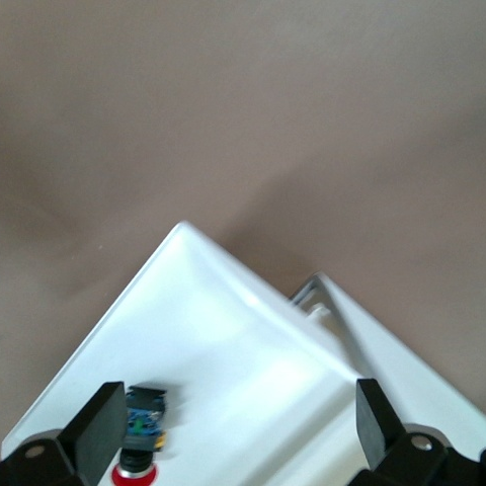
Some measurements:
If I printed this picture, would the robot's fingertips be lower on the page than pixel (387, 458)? no
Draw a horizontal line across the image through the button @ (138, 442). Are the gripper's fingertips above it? yes
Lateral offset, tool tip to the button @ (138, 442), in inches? 3.8 in left
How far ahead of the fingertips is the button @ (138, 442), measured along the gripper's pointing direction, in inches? around 5.9 in
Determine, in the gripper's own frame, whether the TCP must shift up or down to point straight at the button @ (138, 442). down
